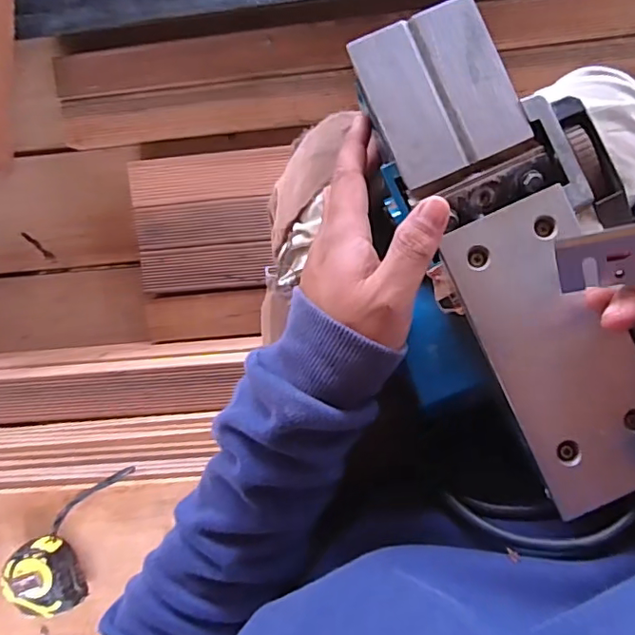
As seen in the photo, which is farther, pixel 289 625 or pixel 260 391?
pixel 260 391

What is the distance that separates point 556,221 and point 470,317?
0.229ft

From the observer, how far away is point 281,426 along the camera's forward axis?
11.02 inches

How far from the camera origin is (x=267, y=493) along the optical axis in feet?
0.988

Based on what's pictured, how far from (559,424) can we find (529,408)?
0.71 inches

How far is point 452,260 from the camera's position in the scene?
0.941ft

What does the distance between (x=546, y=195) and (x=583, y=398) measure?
0.112 meters

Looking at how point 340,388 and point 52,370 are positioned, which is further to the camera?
point 52,370

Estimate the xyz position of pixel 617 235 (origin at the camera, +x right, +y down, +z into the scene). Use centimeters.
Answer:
(13.8, -3.8, 23.6)

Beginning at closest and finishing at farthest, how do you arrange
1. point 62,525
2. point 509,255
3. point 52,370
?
point 509,255
point 62,525
point 52,370

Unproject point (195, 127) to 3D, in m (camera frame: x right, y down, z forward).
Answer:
(-0.195, -0.314, 0.915)

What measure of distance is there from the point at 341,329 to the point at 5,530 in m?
0.601

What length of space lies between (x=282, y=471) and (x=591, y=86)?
32.7 centimetres

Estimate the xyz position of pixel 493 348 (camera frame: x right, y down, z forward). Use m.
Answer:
(0.096, 0.016, 0.285)

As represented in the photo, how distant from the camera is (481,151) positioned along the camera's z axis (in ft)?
0.939

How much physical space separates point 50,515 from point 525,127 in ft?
2.117

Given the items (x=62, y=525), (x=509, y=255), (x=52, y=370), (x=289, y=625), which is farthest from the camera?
(x=52, y=370)

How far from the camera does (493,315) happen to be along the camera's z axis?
28.6 centimetres

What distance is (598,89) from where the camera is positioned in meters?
0.354

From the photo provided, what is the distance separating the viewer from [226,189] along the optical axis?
0.908m

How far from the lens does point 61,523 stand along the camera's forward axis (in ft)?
2.146

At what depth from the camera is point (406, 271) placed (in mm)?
269

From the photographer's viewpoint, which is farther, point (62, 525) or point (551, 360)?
point (62, 525)
